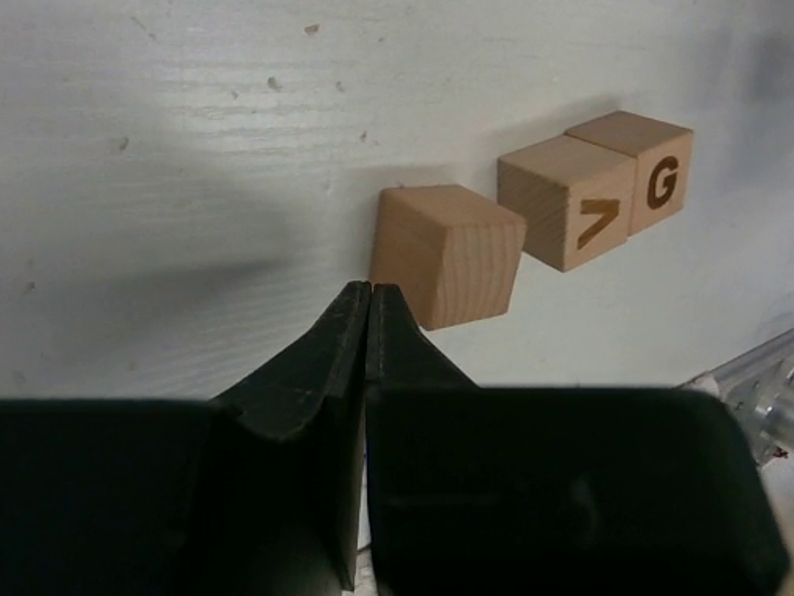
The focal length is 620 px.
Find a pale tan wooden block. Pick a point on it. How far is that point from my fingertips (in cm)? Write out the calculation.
Where the fingertips would meet: pixel (366, 325), depth ≈ 14.8 cm
Pale tan wooden block: pixel (448, 246), depth ≈ 15.2 cm
Ahead = object depth − fingertip depth = 15.2 − 14.8 = 0.4 cm
Right of the fingertips ≈ 2.0 cm
Down from the fingertips ≈ -1.9 cm
Straight-line distance = √(ahead² + right² + down²) = √(0.4² + 2.0² + (-1.9)²) = 2.8 cm
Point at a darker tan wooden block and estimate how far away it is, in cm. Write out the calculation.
Pixel: (659, 144)
Edge pixels: (617, 112), (678, 210)
Span in the image = √((678 − 617)² + (210 − 112)²) = 115 px
Real span ≈ 3.9 cm
Distance from the camera = focal length × real span ÷ span in the image = 620 × 3.9 ÷ 115 = 21.0 cm
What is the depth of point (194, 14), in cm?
12.8
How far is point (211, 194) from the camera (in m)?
0.145
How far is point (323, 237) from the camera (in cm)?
16.7
